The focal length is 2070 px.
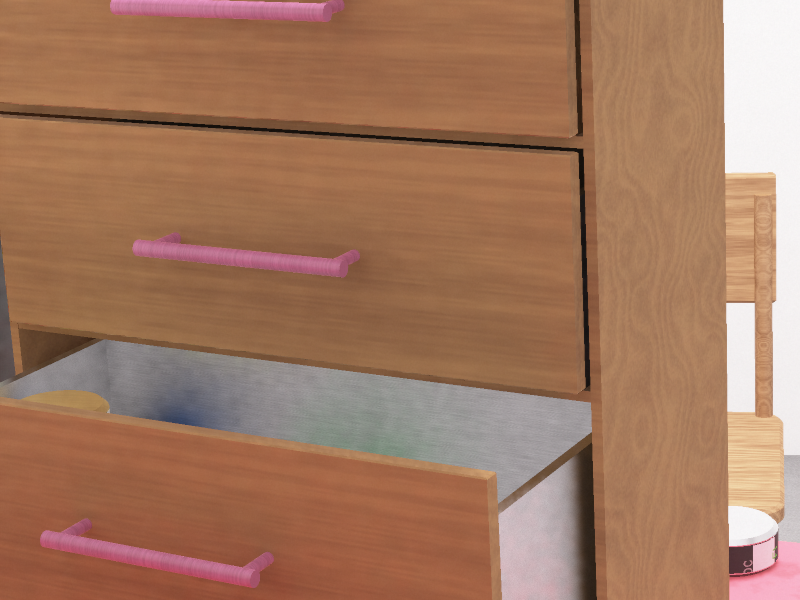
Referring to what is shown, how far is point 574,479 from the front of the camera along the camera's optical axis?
1.284m

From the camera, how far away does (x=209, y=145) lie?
135.9cm

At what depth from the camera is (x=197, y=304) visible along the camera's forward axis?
1401 mm

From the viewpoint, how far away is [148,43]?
136.2 cm

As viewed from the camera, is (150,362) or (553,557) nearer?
(553,557)

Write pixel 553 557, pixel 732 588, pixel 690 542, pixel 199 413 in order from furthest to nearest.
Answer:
pixel 732 588 > pixel 199 413 > pixel 690 542 > pixel 553 557

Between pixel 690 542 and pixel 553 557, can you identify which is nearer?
pixel 553 557

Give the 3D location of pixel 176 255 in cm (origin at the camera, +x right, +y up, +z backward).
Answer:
(-14.6, 2.9, -135.3)

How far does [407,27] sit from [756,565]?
2.381ft

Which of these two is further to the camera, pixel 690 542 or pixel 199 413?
pixel 199 413

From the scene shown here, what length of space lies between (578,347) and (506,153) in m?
0.127

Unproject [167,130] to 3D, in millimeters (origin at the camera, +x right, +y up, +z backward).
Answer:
(-154, 112, -1373)

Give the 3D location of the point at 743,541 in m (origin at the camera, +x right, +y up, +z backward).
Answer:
(0.295, -0.208, -1.782)

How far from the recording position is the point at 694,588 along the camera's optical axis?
1.449 m

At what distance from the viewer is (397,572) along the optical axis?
48.18 inches

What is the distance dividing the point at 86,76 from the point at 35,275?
158 millimetres

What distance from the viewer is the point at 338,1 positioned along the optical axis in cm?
127.4

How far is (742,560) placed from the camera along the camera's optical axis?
178.4 cm

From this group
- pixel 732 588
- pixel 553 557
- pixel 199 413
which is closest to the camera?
pixel 553 557

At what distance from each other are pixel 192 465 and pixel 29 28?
0.337m

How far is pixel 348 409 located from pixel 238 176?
212 mm

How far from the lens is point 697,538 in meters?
1.444

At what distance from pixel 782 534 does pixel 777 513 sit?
3.569 feet
